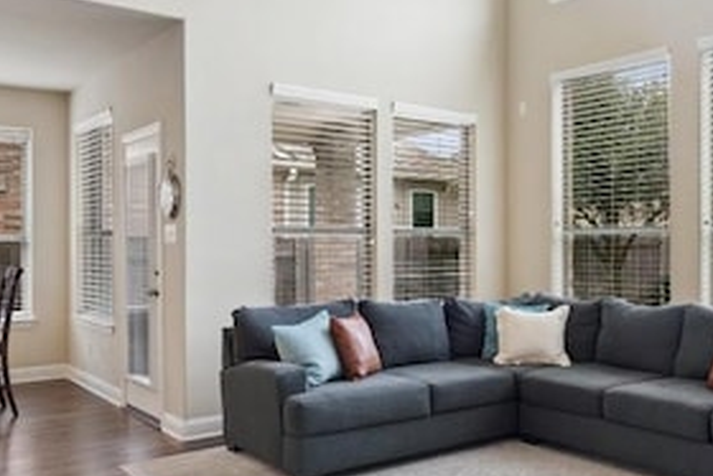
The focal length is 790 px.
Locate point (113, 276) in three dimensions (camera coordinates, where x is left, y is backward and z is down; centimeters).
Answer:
(193, -686, 31)

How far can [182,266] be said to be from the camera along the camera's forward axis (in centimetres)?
547

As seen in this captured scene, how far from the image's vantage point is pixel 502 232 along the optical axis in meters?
6.85

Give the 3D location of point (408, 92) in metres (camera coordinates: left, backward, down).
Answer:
(-0.44, -6.35, -1.16)

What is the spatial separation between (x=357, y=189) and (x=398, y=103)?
78 cm

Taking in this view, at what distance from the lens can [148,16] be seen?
530 cm

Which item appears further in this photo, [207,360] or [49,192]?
[49,192]

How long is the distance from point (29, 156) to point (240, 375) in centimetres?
414

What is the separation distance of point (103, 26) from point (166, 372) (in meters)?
2.36

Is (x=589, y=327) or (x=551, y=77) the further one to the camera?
(x=551, y=77)

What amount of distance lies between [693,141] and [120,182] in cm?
437

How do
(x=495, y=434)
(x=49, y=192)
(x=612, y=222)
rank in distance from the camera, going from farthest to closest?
(x=49, y=192)
(x=612, y=222)
(x=495, y=434)

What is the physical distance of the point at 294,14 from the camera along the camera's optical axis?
581 centimetres

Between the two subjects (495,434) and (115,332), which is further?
(115,332)

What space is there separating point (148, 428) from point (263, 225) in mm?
1595

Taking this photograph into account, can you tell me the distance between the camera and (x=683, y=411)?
12.6ft

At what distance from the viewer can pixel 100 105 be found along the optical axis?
7062 mm

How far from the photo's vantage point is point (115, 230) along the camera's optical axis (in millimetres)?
6748

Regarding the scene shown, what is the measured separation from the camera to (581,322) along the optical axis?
17.4ft

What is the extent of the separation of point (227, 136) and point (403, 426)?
232 cm

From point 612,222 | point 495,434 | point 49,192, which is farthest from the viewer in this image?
point 49,192

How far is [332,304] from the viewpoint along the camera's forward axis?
536 centimetres

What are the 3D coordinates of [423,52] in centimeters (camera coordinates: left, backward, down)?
(-57, -642, -150)
